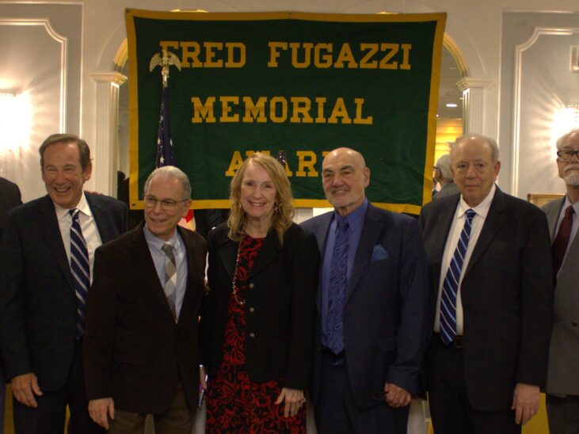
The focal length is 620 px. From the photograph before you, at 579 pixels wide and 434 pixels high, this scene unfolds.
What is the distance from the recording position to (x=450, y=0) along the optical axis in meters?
5.54

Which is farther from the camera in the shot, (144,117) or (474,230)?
(144,117)

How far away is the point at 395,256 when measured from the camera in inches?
93.2

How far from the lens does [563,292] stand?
2.54m

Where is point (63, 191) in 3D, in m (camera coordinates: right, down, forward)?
(-0.87, -0.10, 2.34)

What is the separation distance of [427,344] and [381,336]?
0.19 meters

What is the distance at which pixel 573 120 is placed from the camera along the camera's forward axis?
220 inches

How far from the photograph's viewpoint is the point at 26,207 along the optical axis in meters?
2.32

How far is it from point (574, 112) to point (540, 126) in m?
0.34

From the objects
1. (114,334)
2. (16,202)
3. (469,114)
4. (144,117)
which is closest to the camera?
(114,334)

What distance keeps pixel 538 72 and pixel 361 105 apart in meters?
1.87

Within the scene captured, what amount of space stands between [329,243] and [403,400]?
0.66 m

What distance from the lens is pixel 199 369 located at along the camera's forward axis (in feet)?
7.61

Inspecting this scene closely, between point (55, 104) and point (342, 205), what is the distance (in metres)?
3.82

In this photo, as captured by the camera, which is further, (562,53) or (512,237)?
(562,53)

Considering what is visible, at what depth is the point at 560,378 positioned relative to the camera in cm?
254

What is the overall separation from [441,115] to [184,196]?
501 inches

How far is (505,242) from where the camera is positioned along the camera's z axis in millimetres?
2396

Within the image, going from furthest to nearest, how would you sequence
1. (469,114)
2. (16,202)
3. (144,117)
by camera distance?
1. (469,114)
2. (144,117)
3. (16,202)

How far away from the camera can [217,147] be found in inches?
185

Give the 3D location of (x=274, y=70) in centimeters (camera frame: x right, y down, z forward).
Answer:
(-12, -113, 478)

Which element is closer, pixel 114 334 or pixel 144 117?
pixel 114 334

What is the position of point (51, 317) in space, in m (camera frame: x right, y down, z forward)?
(-0.90, 0.38, 2.29)
